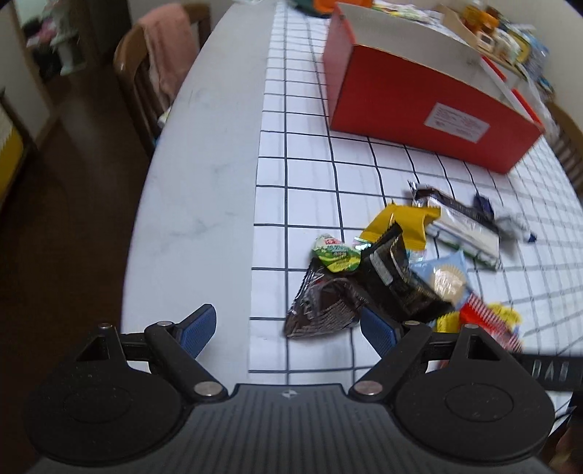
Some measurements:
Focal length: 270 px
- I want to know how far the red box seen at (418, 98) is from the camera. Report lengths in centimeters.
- 22.5 centimeters from the camera.
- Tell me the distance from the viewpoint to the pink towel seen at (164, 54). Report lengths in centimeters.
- 49.2 centimeters, roughly.
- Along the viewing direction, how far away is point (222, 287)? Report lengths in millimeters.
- Its depth is about 198 millimeters.
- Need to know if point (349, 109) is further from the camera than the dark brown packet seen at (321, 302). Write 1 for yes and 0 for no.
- 1
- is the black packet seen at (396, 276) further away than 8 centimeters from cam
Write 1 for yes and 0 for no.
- 1
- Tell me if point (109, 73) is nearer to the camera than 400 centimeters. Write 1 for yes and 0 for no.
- 1
